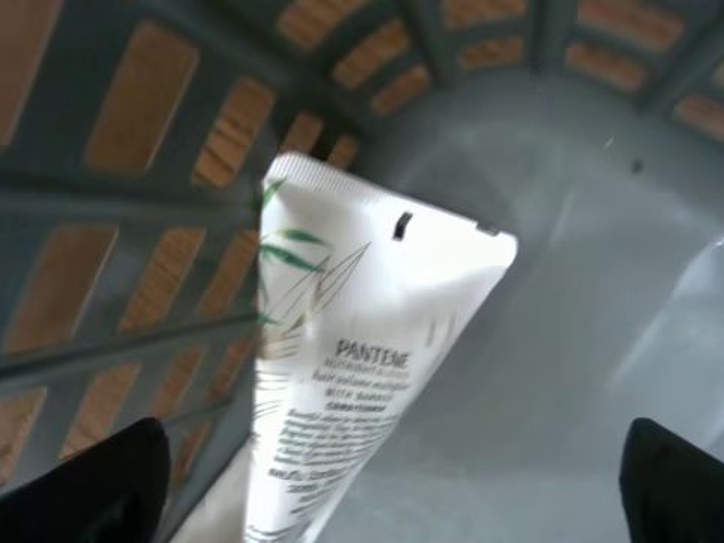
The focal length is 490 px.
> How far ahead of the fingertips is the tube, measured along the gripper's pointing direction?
0.043 metres
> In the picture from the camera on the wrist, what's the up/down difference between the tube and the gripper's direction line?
0.017 metres up
